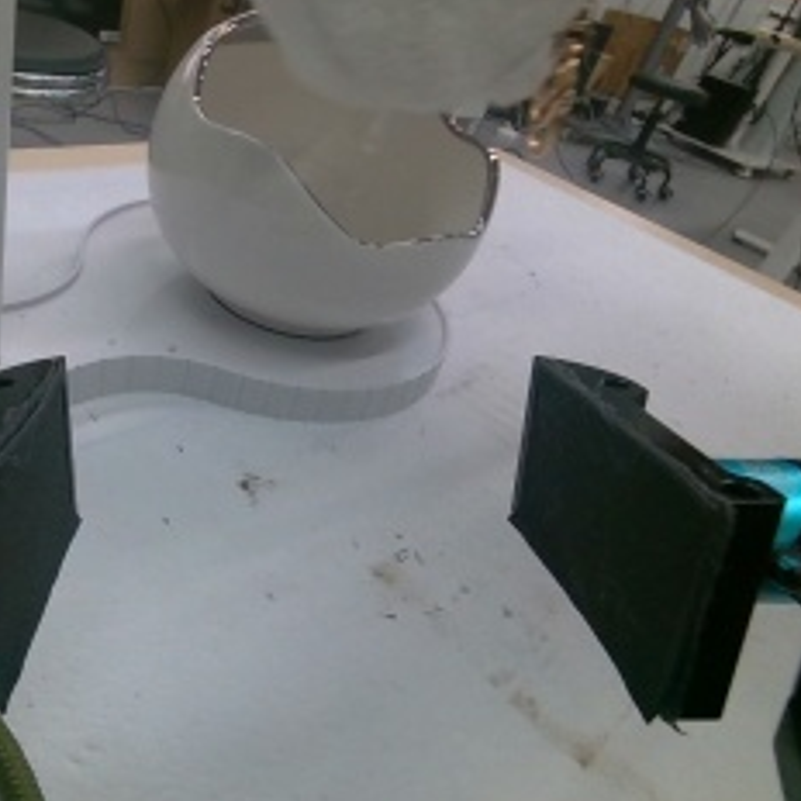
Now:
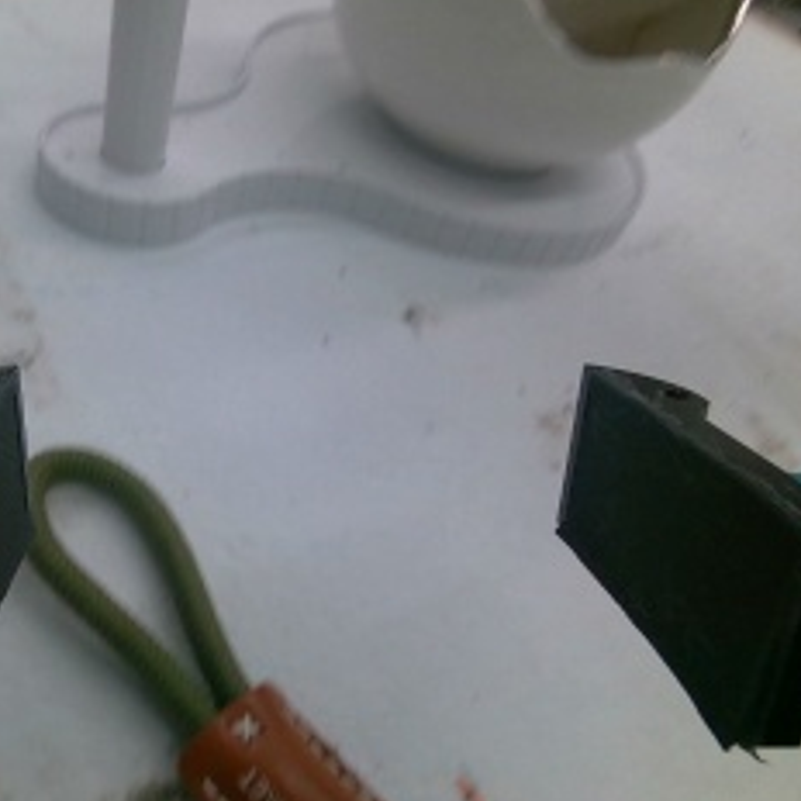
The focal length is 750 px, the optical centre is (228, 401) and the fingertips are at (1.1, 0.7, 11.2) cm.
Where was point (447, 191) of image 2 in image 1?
[272, 360]
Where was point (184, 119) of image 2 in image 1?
[19, 313]
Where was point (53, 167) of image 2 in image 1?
out of view
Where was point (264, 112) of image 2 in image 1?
[97, 300]
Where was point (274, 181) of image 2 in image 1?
[108, 367]
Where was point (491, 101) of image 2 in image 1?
[296, 281]
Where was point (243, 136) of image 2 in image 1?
[77, 325]
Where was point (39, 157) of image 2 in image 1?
out of view
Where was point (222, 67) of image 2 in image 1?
[56, 259]
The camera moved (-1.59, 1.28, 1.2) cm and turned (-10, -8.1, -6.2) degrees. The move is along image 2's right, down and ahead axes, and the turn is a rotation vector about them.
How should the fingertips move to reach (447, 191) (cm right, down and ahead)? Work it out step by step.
In image 1: (272, 360)
Lens distortion: small
Corrected for the turn = (272, 360) rotated by (10, 8.1, 6.2) degrees = (394, 235)
Shift in x = 394 - 447 = -53 px
Pixels from centre = 394 - 228 = 166 px
Depth = (focal length × move right - pixels from centre × move ahead) / shift = (750 × (-1.59) - 166 × 1.2) / (-53) = (-1192.5 - 199.2) / (-53) = -1391.7 / (-53) = 26.3 cm
Right of the camera = (x - centre x) × depth / focal length = (447 - 228) × 26.3 / 750 = 7.7 cm
Down from the camera = (y - centre y) × depth / focal length = (191 - 401) × 26.3 / 750 = -7.4 cm
Offset = (right, down, depth) - fingertips = (7.7, -7.4, 26.3) - (1.1, 0.7, 11.2) = (6.6, -8.1, 15.1) cm
If I closed now, would that point be between the fingertips? no
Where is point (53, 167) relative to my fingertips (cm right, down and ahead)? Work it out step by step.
In image 1: out of view, so can't triangulate
Depth ≈ 22.1 cm
Right of the camera = (x - centre x) × depth / focal length = (53 - 228) × 22.1 / 750 = -5.2 cm
Down from the camera = (y - centre y) × depth / focal length = (167 - 401) × 22.1 / 750 = -6.9 cm
Offset = (right, down, depth) - fingertips = (-5.2, -6.9, 22.1) - (1.1, 0.7, 11.2) = (-6.3, -7.6, 10.9) cm
If I closed now, would that point be between the fingertips? no
